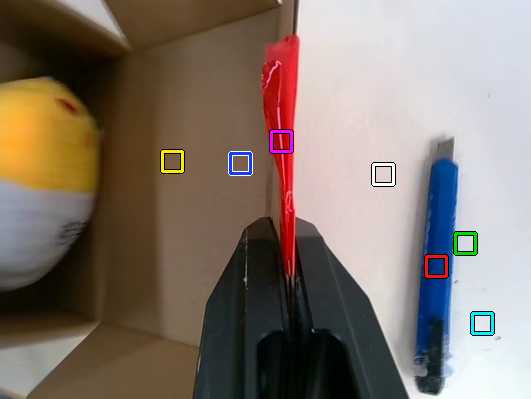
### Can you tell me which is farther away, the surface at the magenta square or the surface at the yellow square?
The surface at the yellow square

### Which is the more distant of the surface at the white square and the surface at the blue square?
The surface at the white square

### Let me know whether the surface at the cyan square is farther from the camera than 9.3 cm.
Yes

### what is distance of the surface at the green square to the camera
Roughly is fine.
17 cm

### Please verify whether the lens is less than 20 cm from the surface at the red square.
Yes

